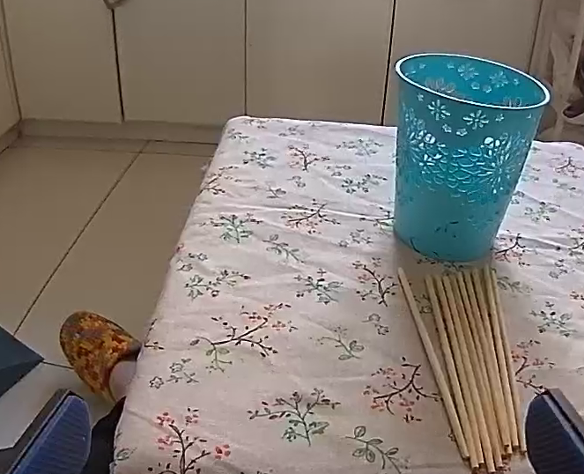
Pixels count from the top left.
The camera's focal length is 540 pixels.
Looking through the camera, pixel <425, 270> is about 472 mm away.
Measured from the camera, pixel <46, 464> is 90 mm away.
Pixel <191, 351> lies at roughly 382 mm from the camera.
